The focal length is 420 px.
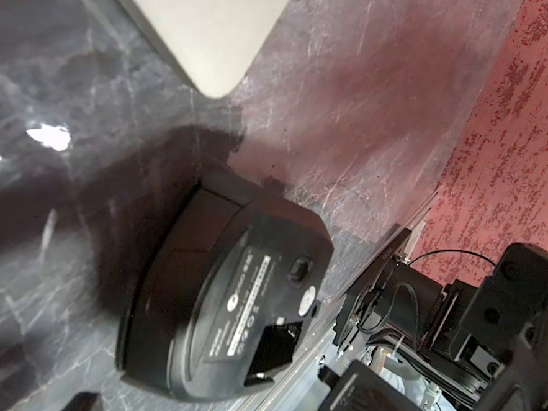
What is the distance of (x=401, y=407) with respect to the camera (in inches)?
5.74

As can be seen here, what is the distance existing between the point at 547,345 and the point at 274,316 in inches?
3.66

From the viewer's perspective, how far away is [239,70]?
90mm

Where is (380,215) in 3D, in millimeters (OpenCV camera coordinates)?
(91, 7, 385)

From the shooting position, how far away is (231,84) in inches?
3.52

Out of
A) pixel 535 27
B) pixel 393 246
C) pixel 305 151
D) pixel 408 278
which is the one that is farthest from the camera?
pixel 535 27

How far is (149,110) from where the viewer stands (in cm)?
8.7

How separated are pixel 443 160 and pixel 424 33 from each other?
1.310 feet

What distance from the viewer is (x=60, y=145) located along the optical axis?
0.072 m

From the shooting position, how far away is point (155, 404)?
0.517 ft

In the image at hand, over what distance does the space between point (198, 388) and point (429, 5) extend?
0.218m

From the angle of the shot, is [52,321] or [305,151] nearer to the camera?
[52,321]

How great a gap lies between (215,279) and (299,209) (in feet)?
0.134

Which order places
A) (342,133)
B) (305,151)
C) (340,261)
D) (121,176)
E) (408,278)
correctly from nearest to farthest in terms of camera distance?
(121,176), (305,151), (342,133), (340,261), (408,278)

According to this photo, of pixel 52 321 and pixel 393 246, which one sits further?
pixel 393 246

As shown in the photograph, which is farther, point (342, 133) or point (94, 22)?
point (342, 133)

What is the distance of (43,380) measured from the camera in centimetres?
9.6

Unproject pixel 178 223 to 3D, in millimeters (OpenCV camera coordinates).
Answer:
(-24, 4, 100)

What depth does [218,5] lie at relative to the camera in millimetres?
75

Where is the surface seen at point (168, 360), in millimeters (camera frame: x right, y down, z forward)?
(-23, 31, 92)

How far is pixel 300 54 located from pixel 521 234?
702 millimetres

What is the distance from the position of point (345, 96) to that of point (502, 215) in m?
0.637

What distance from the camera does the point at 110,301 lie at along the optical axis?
4.13 inches
